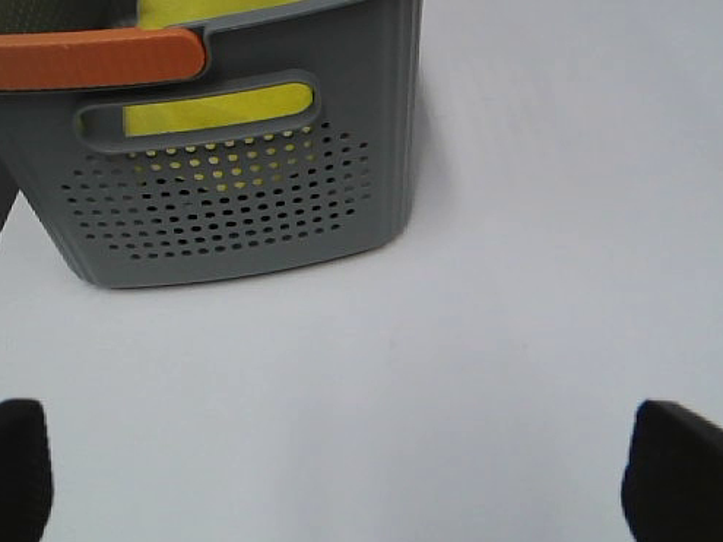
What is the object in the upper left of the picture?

It is a grey plastic basket with small holes in its side.

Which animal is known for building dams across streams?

Beavers are known for building dams across streams.

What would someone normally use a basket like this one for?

It is normally used for holding and carrying things such as shopping or household items.

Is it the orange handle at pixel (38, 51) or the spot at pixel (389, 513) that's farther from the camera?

the spot at pixel (389, 513)

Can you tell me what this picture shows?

A grey perforated plastic basket with an orange handle and something yellow inside sits on a plain white surface, with dark gripper tips at the lower corners.

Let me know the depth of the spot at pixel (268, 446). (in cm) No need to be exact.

38 centimeters

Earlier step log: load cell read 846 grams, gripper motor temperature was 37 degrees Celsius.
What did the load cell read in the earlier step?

846 grams

